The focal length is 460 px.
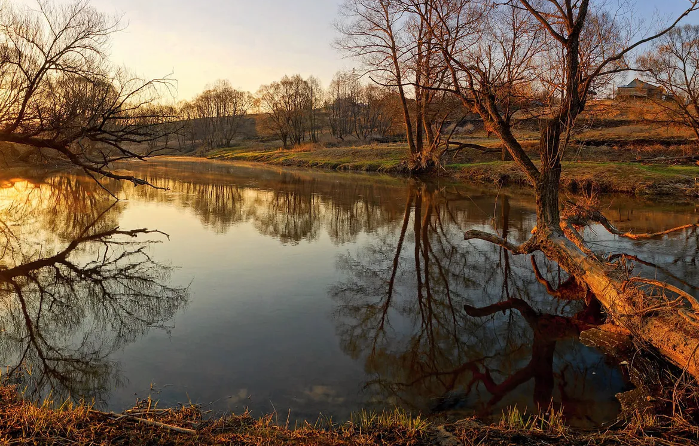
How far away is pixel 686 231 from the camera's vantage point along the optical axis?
43.8 feet

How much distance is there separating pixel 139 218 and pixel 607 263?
13.3 meters

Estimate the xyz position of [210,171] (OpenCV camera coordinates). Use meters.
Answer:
(-11.44, -4.22, 37.91)

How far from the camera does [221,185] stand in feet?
86.9

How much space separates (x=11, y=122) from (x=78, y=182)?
715 inches

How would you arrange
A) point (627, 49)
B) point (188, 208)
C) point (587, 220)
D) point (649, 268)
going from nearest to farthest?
point (627, 49)
point (649, 268)
point (587, 220)
point (188, 208)

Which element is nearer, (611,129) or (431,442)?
(431,442)

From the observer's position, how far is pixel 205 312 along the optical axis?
684 cm

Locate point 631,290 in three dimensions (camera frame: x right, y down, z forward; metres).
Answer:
(3.53, 0.84, 5.77)

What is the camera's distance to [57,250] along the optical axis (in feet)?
33.8

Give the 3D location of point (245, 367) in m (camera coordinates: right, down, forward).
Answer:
(-1.17, 1.62, 5.21)

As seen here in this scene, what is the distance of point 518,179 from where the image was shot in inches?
1043

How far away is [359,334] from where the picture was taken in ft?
20.6

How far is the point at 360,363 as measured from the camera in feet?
17.9

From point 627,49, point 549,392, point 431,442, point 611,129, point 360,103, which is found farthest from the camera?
point 360,103

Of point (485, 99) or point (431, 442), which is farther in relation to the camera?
point (485, 99)

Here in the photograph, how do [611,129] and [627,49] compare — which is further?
[611,129]

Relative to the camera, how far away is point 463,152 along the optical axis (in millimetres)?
35938

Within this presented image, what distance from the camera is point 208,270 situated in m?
9.01

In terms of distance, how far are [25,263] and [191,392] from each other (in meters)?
6.64

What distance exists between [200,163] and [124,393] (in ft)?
167

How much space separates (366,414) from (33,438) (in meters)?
2.62

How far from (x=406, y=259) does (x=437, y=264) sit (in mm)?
780
